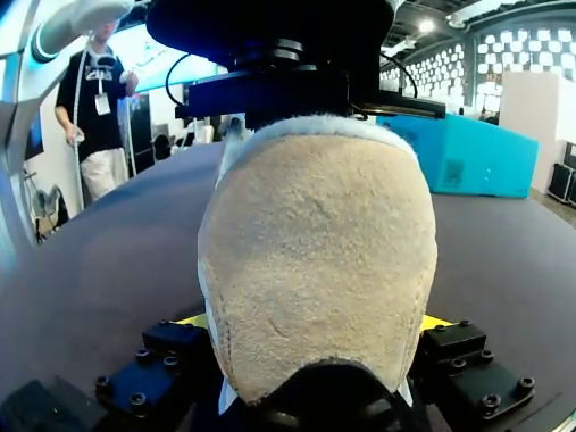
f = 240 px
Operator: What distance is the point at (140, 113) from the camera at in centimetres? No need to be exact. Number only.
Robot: 231
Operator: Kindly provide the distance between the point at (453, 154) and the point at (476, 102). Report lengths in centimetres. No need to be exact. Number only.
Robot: 661
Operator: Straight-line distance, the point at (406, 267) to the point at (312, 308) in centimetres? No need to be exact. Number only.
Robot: 3
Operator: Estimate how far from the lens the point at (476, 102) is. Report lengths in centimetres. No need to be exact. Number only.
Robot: 422
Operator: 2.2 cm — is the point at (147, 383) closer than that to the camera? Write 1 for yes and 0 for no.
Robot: 0
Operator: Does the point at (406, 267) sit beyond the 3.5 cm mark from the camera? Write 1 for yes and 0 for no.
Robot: 1
